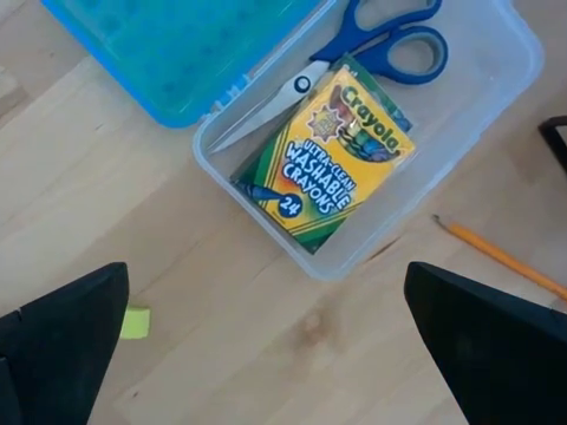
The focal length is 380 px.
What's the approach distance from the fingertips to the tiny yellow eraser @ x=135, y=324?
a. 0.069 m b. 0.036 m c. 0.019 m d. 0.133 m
d.
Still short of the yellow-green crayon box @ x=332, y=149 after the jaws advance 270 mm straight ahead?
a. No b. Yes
a.
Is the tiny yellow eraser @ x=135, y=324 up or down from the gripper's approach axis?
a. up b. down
b.
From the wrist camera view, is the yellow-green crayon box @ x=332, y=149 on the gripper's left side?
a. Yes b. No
b.
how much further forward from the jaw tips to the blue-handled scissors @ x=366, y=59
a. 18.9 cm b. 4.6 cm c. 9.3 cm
a.
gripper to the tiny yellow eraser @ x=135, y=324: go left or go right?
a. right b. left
b.
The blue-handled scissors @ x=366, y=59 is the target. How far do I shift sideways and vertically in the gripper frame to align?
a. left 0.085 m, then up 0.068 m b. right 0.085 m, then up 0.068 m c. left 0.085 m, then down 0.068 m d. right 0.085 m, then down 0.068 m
b.
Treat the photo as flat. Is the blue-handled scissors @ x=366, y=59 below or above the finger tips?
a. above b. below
a.
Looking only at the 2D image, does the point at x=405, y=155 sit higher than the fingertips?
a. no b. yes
b.
